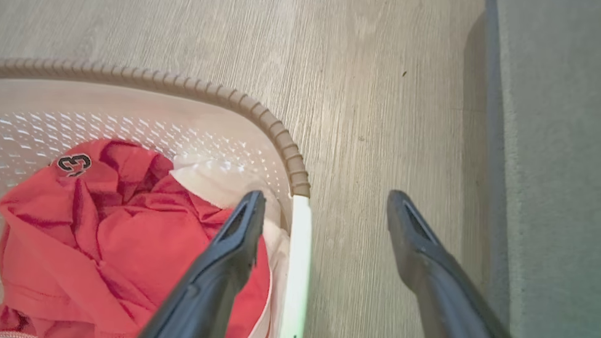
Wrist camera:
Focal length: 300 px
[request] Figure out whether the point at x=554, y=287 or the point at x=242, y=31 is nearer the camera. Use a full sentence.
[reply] For the point at x=242, y=31 versus the point at x=554, y=287, closer to the camera is the point at x=554, y=287.
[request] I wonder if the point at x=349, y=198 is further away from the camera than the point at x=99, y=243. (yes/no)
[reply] Yes
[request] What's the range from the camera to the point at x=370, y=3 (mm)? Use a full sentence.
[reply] From where the picture was taken, the point at x=370, y=3 is about 398 mm away.
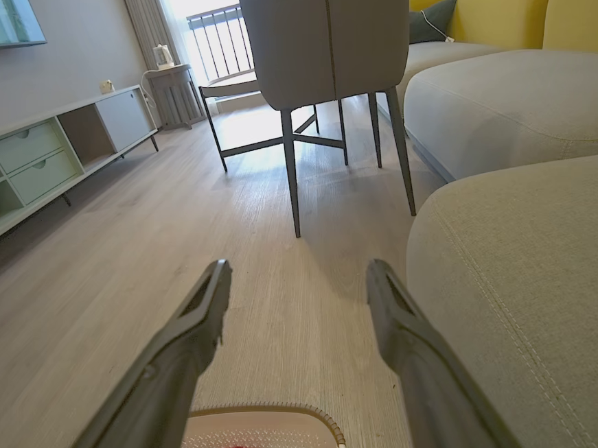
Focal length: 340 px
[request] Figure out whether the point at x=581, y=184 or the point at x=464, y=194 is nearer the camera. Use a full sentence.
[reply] For the point at x=464, y=194 versus the point at x=581, y=184, closer to the camera is the point at x=581, y=184.
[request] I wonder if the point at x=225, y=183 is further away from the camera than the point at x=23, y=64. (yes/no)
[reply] No
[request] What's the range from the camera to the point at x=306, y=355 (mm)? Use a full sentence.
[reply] From where the picture was taken, the point at x=306, y=355 is about 718 mm away.
